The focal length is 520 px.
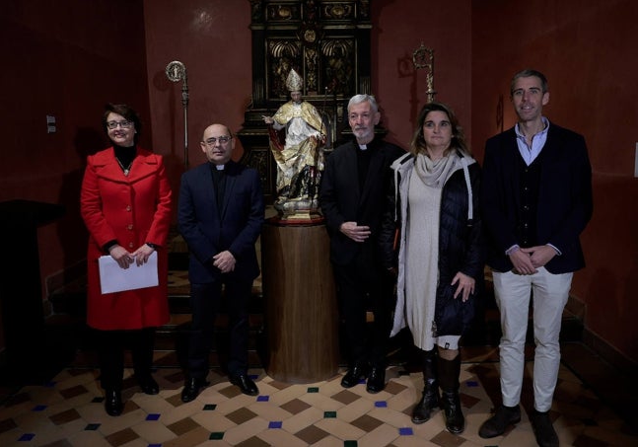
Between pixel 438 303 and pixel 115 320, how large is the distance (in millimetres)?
1744

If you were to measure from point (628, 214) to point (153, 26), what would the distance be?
5549 mm

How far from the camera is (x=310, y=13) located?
6082 mm

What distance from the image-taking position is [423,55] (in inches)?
236

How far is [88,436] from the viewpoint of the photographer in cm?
267

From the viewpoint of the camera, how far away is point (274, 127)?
10.7 feet

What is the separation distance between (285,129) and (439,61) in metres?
3.77

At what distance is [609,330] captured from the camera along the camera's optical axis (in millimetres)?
3354

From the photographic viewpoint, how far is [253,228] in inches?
117

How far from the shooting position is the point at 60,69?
14.3ft

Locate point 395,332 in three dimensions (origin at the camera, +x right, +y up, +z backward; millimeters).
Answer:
(413, -583, -2771)

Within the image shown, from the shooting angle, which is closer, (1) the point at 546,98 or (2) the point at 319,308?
(1) the point at 546,98

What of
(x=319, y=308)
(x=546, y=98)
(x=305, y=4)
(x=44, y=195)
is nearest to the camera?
(x=546, y=98)

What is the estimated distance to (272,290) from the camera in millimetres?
3237

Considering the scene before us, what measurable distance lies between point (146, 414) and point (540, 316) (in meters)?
2.15

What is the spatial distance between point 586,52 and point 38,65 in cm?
405

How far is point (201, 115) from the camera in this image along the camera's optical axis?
646cm

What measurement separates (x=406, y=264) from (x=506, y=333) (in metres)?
0.57

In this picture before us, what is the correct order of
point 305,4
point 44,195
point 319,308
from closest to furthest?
point 319,308
point 44,195
point 305,4

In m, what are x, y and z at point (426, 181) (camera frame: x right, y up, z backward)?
(0.52, 0.21, -2.49)

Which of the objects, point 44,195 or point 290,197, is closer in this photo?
point 290,197

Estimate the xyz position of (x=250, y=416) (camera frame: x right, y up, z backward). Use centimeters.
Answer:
(-38, -107, -285)

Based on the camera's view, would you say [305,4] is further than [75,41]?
Yes
